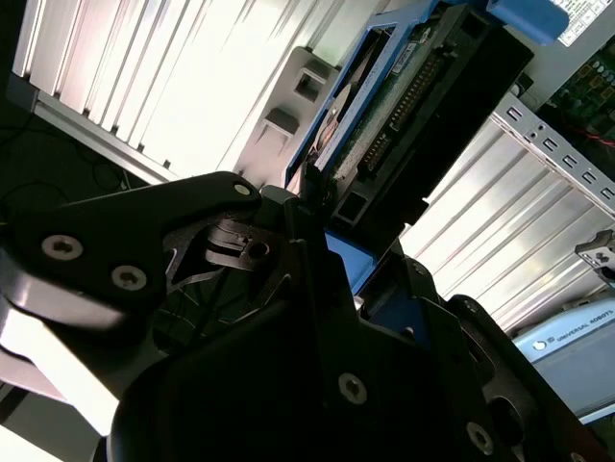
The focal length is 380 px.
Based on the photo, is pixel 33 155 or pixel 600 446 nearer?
pixel 600 446

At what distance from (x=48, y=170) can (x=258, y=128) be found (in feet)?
4.660

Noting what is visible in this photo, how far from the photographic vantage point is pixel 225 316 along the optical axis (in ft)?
4.952

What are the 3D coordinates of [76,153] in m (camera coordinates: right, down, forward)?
(-0.891, -0.291, 1.460)

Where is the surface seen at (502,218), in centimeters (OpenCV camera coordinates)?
(26.1, -1.4, 50.5)

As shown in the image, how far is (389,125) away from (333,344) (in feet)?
0.234

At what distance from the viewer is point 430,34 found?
0.381 ft

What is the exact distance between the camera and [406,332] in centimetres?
10.4

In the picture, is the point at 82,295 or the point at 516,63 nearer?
the point at 82,295

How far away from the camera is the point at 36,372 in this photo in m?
0.077

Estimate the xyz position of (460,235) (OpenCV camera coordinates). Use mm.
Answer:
(213, 9, 523)

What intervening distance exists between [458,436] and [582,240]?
557mm

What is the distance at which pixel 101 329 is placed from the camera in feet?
0.218

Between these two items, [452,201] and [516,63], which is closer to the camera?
[516,63]

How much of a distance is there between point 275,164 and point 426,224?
221mm

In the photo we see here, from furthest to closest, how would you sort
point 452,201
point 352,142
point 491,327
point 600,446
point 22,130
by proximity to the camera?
1. point 22,130
2. point 452,201
3. point 352,142
4. point 491,327
5. point 600,446

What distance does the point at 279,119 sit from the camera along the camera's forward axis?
17.24 inches

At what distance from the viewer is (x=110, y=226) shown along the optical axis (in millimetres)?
78

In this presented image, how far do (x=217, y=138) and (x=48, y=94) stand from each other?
0.226 metres

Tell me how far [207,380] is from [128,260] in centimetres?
2.8

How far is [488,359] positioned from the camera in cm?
10.8

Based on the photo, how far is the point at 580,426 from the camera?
9.4cm

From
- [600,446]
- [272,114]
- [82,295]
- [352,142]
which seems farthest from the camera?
[272,114]
